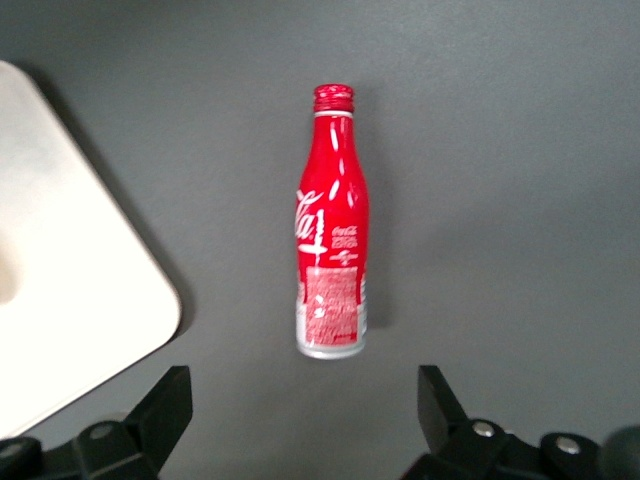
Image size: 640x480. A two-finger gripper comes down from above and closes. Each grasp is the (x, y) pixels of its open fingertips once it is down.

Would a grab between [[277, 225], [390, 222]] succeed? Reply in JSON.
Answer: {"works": true}

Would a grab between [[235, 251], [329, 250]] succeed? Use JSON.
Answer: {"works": false, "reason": "finger_hits_object"}

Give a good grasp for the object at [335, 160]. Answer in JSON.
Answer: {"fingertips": [[285, 221], [382, 222]]}

